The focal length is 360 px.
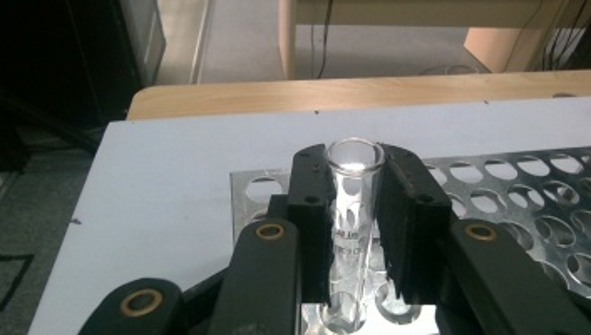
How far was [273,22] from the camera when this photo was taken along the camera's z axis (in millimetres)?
2364

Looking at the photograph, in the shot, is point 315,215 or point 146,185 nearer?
point 315,215

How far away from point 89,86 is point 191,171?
3.833 feet

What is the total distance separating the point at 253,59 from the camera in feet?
6.406

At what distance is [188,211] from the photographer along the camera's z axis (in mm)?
275

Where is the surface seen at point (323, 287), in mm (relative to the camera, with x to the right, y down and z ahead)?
(7, 29, 87)

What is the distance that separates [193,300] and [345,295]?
56 mm

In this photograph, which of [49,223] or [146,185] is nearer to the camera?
[146,185]

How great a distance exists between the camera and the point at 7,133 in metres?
1.232

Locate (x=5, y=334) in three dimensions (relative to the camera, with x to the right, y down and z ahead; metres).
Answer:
(-0.669, 0.387, 0.871)

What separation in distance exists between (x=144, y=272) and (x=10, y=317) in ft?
3.055

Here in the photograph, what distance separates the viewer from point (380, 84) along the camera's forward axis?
463mm

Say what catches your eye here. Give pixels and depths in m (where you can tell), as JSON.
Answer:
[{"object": "clear glass tube", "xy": [352, 221]}, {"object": "metal rack", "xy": [546, 221], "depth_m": 0.178}]

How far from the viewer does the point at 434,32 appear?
7.492ft

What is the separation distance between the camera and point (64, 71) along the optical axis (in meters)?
1.218

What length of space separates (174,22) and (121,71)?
3.727 ft

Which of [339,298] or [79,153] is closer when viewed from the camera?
[339,298]

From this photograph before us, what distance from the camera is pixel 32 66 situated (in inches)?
47.16
